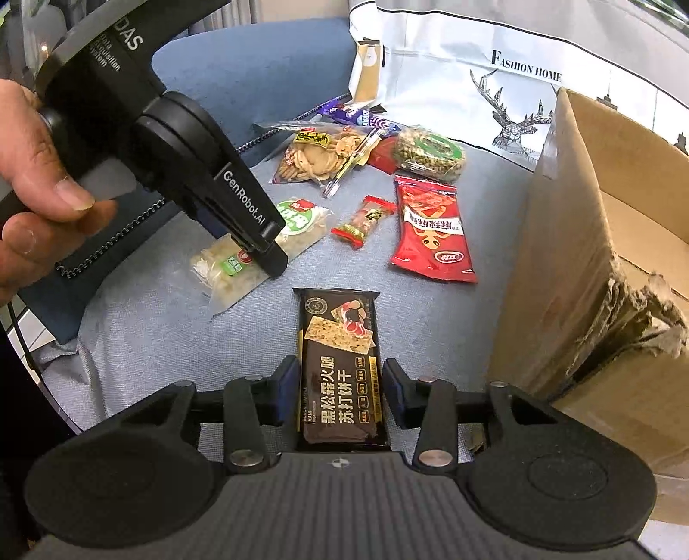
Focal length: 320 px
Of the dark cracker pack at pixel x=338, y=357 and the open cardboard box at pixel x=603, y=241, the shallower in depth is the open cardboard box.
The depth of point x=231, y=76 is 10.2 inches.
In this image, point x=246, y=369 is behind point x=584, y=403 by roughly 4.4 inches.
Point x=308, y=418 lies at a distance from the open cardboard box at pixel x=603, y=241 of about 4.9 inches.
